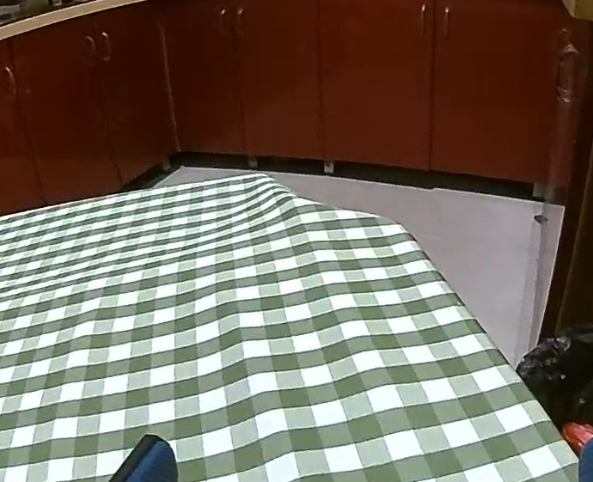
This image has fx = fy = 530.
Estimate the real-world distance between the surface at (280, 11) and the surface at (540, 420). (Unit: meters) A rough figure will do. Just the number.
1.74
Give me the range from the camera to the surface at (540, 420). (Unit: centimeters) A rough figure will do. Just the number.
23
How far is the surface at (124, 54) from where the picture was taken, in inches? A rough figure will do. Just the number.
69
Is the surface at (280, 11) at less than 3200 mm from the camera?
Yes
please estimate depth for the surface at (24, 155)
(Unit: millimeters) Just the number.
1444
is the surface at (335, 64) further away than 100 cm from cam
Yes
